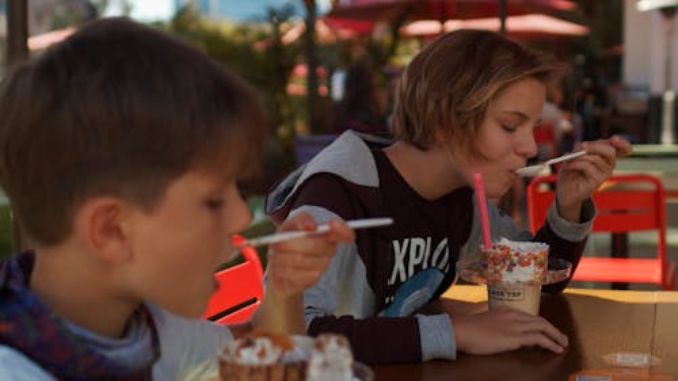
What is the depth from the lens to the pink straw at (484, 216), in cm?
169.6
